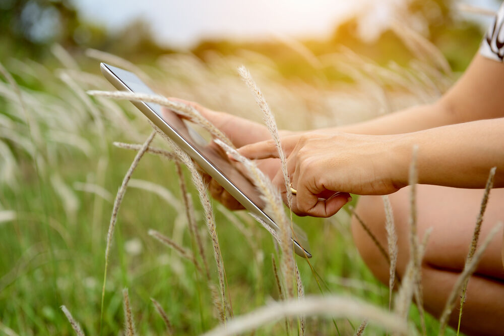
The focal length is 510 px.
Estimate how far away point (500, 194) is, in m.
0.53
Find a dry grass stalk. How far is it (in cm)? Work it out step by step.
Pixel: (116, 209)
Edges: (101, 319), (152, 131)
Size in pixels = √((152 − 101)² + (319 − 131)²) = 195 px
Physical size ≈ 15.1 cm
Distance from the camera = focal length × physical size ÷ size in pixels = 510 × 15.1 ÷ 195 = 39.5 cm
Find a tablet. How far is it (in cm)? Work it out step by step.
Pixel: (201, 152)
Edges: (102, 63), (310, 254)
Size in pixels = √((310 − 102)² + (254 − 63)²) = 282 px
Physical size ≈ 23.9 cm
Distance from the camera = focal length × physical size ÷ size in pixels = 510 × 23.9 ÷ 282 = 43.2 cm
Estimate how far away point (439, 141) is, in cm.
36.4
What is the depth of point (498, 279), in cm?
51.4
